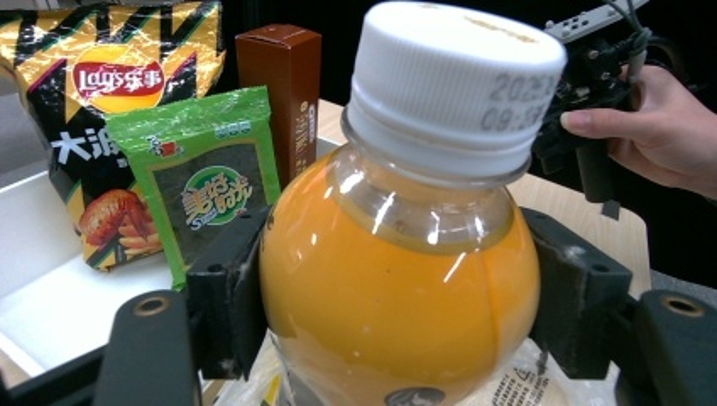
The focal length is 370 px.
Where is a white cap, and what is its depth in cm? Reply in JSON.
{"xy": [459, 68], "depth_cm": 4.9}
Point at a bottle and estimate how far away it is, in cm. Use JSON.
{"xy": [399, 259], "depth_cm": 6.4}
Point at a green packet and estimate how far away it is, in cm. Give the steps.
Pixel: (195, 144)
Endpoints: (146, 201), (276, 176)
Size in pixels = √((276 − 146)² + (201 − 176)²) = 132 px
Real size ≈ 10.1 cm
Distance from the camera = focal length × real size ÷ size in pixels = 370 × 10.1 ÷ 132 = 28.3 cm
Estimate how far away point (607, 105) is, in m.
0.277
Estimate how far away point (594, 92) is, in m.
0.288
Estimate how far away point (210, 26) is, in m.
0.302
